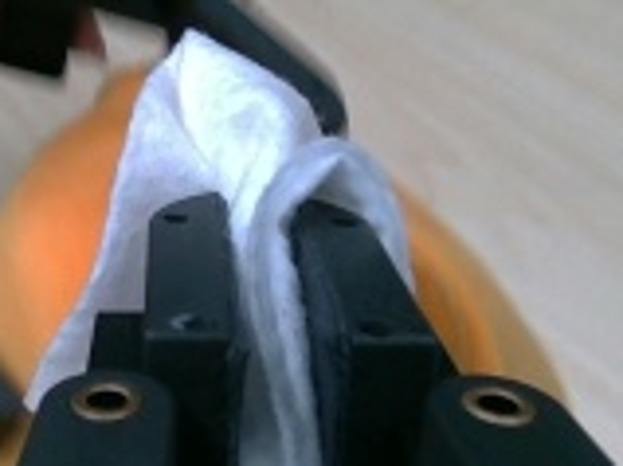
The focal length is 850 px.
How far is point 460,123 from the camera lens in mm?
326

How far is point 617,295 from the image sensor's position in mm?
270

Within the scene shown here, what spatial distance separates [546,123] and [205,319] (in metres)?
0.269

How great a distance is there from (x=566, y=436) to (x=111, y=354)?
4.1 cm

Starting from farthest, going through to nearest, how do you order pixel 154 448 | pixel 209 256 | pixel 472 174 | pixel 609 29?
pixel 609 29, pixel 472 174, pixel 209 256, pixel 154 448

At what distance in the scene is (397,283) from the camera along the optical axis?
0.280 feet

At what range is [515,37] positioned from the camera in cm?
36.1

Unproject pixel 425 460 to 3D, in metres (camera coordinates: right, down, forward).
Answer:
(0.009, 0.018, 0.071)

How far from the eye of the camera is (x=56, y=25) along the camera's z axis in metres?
0.172

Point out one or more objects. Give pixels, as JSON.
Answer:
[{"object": "white wipe", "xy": [221, 127]}]

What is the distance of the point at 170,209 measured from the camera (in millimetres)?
94

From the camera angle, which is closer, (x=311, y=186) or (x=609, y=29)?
(x=311, y=186)

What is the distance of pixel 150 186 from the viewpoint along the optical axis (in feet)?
0.346

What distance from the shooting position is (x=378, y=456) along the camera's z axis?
0.079 meters

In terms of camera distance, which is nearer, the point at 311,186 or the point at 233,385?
the point at 233,385

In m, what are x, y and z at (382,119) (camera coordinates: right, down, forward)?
(0.025, -0.043, 0.331)

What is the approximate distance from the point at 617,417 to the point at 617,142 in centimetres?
11.1

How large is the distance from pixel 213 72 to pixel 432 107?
222mm
